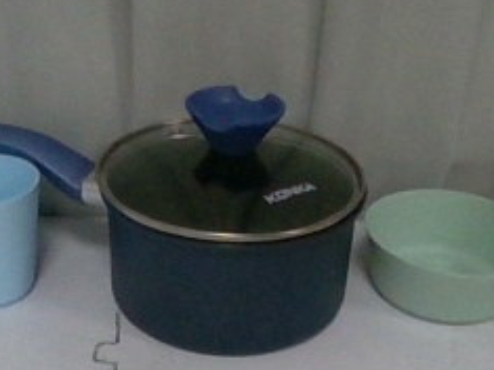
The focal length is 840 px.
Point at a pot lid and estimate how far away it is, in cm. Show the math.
Position in the image: (293, 186)
Endpoints: (97, 174), (363, 191)
Size in pixels = √((363 - 97)² + (191 - 174)²) = 267 px
Real size ≈ 16.6 cm
Depth = focal length × real size / size in pixels = 840 × 16.6 / 267 = 52.2 cm
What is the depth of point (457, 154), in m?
0.621
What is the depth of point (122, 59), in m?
0.576
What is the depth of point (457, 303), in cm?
54.8
